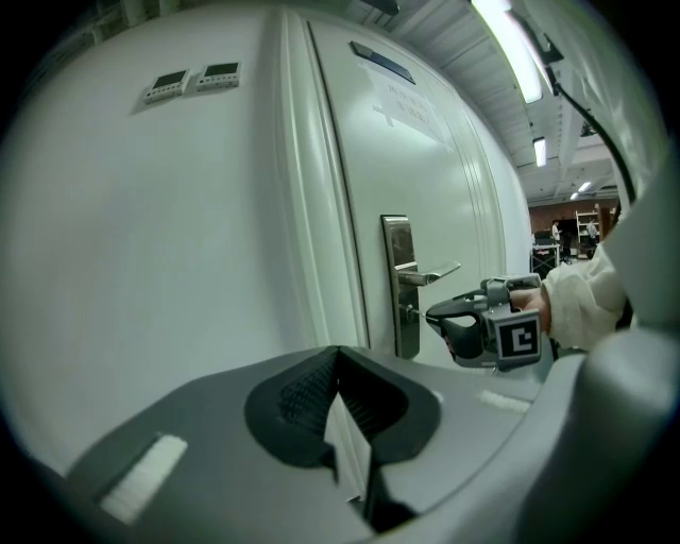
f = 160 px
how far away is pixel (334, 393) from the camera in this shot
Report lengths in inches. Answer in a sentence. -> Along the camera's viewing axis, pixel (334, 393) is 3.8 inches out.
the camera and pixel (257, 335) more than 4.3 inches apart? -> Yep
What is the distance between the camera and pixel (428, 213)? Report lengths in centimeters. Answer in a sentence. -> Seen from the camera, pixel (428, 213) lies at a depth of 34.7 centimeters.
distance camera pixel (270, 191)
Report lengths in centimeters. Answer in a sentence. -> Pixel (270, 191) has a depth from the camera of 20.4 centimeters.
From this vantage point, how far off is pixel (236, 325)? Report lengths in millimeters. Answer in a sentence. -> The camera sees pixel (236, 325) at a depth of 191 millimeters.
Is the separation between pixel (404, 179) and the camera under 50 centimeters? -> Yep
